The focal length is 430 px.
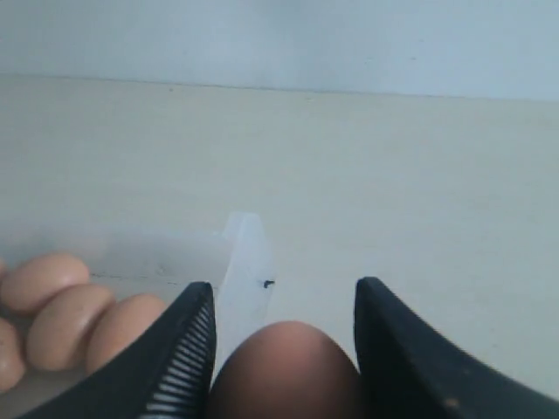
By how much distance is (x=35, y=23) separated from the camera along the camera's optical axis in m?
0.486

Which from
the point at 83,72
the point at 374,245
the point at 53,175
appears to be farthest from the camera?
the point at 83,72

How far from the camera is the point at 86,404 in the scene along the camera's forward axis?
63 mm

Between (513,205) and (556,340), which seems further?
(513,205)

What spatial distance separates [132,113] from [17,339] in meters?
0.279

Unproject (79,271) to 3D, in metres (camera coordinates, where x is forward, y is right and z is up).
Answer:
(0.304, -0.139, -0.055)

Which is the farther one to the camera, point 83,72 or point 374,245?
point 83,72

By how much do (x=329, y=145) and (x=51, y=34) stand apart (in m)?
0.344

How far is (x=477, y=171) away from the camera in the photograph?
365 millimetres

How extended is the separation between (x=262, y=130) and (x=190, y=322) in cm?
35.7

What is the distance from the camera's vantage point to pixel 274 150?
0.414 meters

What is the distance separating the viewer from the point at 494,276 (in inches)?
11.72

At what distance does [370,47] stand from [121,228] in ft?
0.932

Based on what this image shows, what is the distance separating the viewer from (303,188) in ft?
1.236

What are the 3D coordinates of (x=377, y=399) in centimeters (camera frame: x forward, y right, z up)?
(6.4, 1.5, -3.1)

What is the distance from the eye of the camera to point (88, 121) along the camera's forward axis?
0.481 meters

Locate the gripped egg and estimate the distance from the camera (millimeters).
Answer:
(285, 370), 80 millimeters

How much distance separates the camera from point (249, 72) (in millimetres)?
470
